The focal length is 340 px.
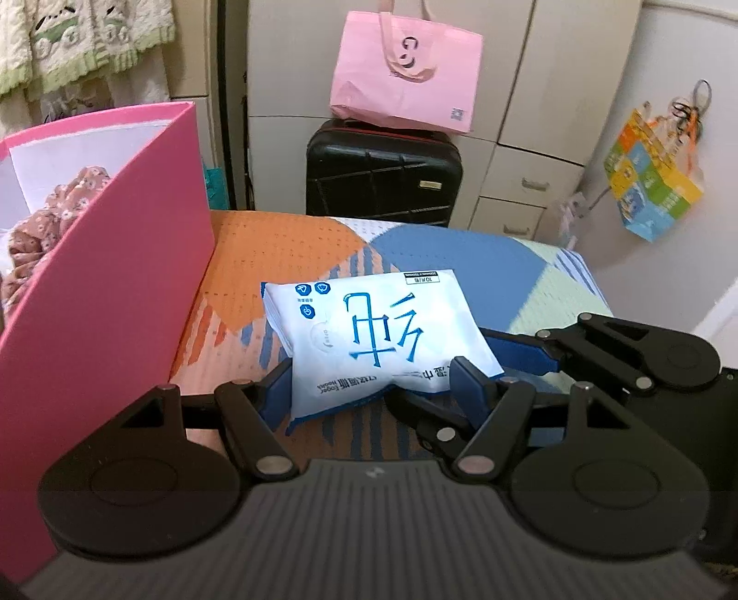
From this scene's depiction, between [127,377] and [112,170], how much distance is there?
0.497 ft

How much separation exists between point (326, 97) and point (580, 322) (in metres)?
0.833

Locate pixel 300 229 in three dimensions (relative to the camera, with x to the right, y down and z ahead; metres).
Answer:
(-0.055, -0.042, 0.256)

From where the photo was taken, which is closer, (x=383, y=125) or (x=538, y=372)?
(x=538, y=372)

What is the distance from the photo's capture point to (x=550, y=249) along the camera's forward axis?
0.297 meters

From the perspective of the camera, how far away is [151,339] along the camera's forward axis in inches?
5.35

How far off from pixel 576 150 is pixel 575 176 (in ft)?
0.320

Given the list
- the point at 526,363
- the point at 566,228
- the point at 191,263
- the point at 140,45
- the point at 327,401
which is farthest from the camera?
the point at 566,228

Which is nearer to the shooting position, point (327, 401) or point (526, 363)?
point (327, 401)

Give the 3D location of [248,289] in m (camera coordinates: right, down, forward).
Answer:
(-0.079, 0.003, 0.210)

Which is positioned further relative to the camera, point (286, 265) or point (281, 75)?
point (281, 75)

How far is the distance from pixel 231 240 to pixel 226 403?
0.589 feet

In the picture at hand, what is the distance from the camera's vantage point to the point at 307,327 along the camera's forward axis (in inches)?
6.18

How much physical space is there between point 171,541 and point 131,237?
116 millimetres

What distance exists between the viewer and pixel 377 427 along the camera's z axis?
0.525 ft

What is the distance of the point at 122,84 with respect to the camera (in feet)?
2.158

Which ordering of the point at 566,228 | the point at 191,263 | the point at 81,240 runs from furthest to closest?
the point at 566,228 → the point at 191,263 → the point at 81,240

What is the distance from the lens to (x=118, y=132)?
15.7cm

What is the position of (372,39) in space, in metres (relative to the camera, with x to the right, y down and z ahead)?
(0.000, -0.533, 0.611)

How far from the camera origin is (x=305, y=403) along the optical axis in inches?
5.49

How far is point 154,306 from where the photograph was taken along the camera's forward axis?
13.8 cm

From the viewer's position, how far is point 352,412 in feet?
0.539

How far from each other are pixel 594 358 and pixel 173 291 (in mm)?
207
